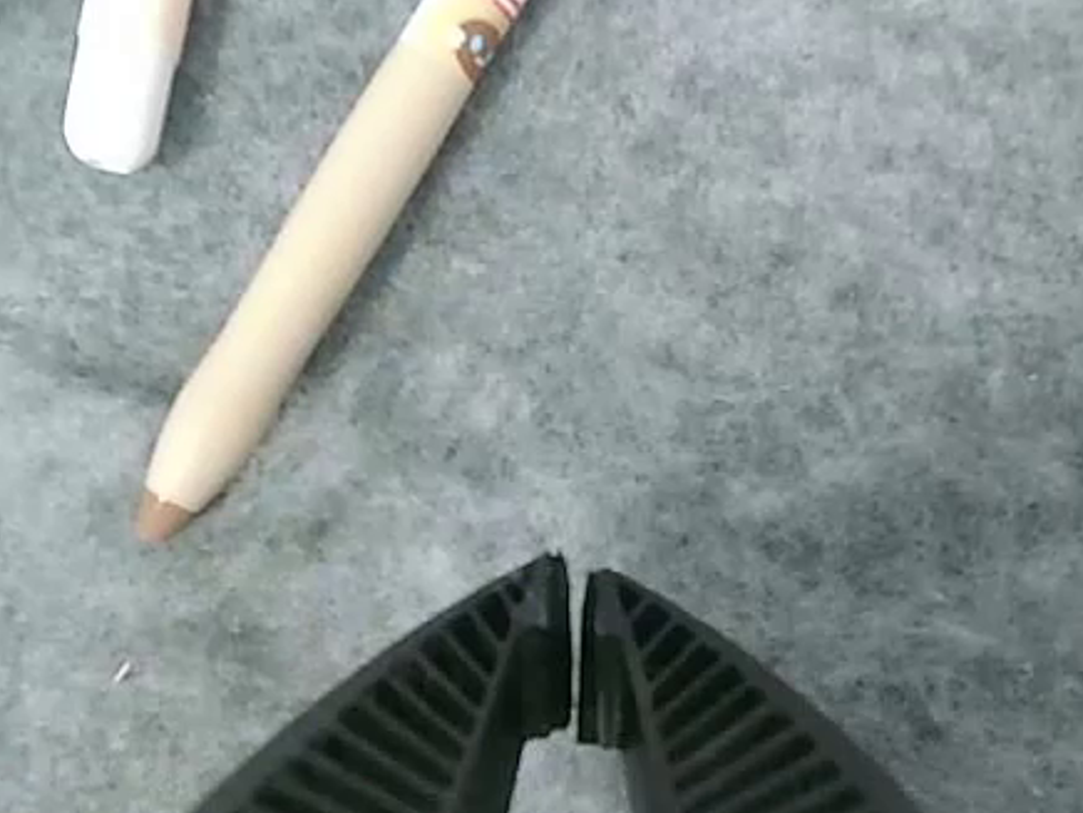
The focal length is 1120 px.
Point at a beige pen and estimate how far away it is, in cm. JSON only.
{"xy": [336, 190], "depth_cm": 15.1}
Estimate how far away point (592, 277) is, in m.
0.155
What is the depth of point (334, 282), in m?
0.153
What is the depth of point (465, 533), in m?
0.155
